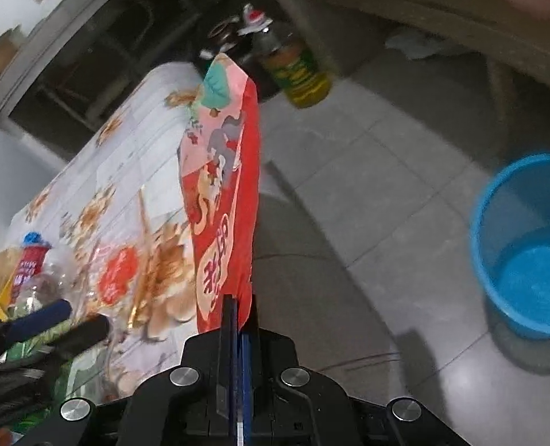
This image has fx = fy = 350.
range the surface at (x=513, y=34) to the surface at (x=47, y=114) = 1.545 m.
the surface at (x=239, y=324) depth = 0.103 m.
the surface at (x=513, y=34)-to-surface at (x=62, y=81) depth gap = 0.958 m.
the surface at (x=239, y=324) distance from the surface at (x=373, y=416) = 0.048 m.
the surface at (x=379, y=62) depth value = 1.005 m.
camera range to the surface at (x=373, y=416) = 0.071 m.
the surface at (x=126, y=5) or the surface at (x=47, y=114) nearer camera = The surface at (x=126, y=5).
